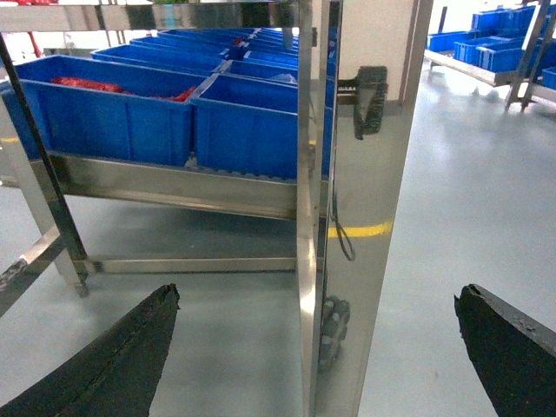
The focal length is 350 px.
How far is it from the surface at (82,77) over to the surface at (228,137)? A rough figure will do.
About 57 centimeters.
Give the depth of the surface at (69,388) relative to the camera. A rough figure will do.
About 6 centimeters.
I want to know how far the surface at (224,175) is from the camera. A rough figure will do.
About 85 centimeters.
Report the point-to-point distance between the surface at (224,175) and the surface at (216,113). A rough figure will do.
About 15 centimeters.
